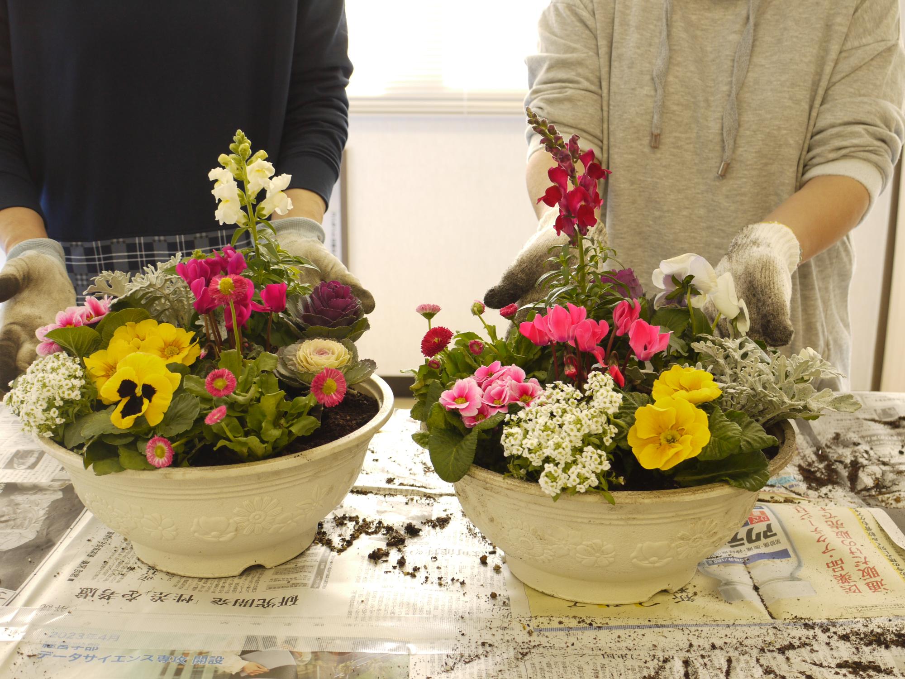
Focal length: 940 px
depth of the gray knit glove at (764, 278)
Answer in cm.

108.4 cm

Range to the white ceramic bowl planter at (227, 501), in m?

0.865 m

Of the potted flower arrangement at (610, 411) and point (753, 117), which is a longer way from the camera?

point (753, 117)

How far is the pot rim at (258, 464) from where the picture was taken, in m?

0.849 m

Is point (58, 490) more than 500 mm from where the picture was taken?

yes

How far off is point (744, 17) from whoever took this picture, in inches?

53.8 in

